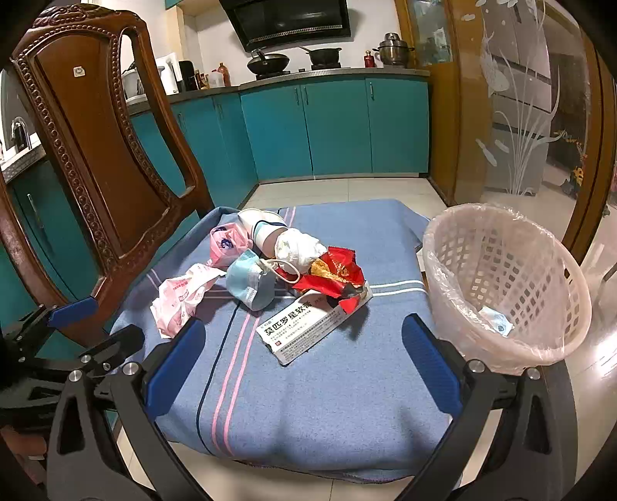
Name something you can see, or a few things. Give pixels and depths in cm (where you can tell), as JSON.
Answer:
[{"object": "small blue-and-white scrap", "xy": [496, 322]}, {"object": "white lattice basket", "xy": [501, 285], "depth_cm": 33.2}, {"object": "red snack wrapper", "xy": [331, 282], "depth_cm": 23.2}, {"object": "blue blanket", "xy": [328, 389], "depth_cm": 19.7}, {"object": "white medicine box", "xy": [309, 326], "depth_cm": 23.5}]

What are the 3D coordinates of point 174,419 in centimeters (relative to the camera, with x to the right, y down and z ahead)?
(-14.7, 19.0, 18.6)

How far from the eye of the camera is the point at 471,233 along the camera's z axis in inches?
12.88

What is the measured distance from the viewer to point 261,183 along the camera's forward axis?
1.75m

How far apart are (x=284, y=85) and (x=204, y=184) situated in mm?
1219

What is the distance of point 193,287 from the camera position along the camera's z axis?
27.9 centimetres

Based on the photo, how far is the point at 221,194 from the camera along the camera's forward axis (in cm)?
123.9

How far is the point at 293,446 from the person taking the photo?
0.515 feet

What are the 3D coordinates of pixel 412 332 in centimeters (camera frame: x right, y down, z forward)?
(5.0, 3.8, 9.8)

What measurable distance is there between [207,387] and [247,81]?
7.139ft

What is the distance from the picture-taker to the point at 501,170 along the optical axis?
2.053 ft

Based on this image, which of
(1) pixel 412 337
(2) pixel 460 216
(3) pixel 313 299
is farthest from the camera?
(2) pixel 460 216

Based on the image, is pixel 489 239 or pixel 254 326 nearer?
pixel 254 326

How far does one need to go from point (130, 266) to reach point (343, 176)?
1552 millimetres

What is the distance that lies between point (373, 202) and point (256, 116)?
4.436 feet

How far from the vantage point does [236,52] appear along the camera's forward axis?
1.46 metres

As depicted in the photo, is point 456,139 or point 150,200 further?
point 456,139

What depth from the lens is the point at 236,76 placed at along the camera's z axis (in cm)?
160.2
